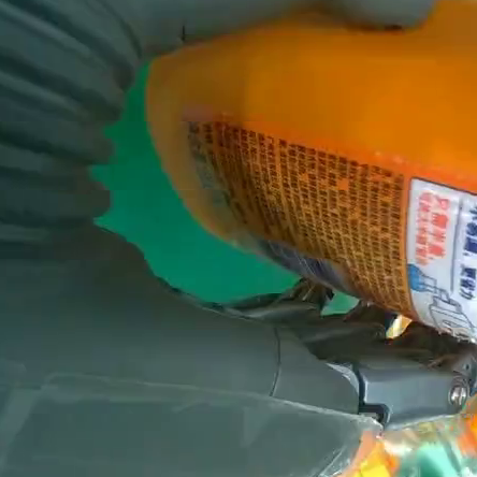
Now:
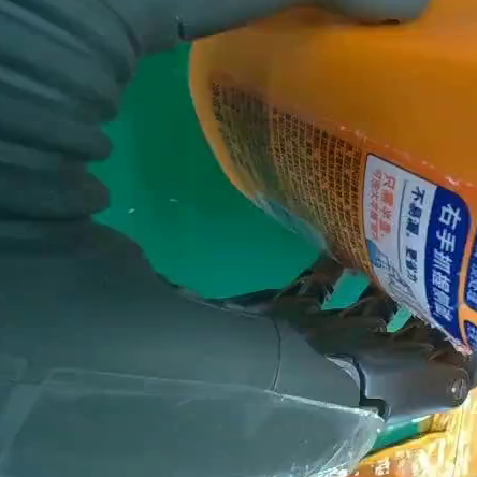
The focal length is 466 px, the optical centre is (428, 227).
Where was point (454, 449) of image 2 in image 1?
hidden
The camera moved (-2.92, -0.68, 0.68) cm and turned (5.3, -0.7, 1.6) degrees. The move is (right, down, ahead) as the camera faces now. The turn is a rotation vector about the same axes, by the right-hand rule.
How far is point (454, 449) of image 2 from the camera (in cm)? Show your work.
Match in image 1: hidden, so can't triangulate
Depth ≈ 40.7 cm
